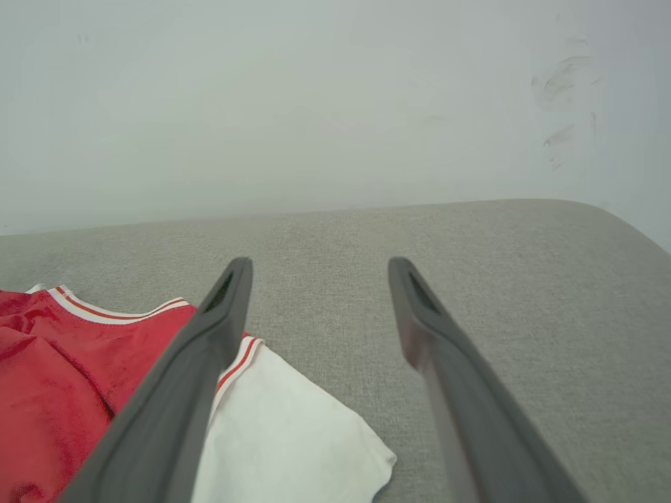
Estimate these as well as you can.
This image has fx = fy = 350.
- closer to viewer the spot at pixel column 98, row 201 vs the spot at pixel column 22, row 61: the spot at pixel column 22, row 61
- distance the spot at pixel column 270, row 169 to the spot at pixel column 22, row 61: 45 cm
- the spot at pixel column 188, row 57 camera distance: 51 cm
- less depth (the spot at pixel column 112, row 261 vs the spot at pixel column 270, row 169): the spot at pixel column 112, row 261
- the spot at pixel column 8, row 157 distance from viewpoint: 60 cm
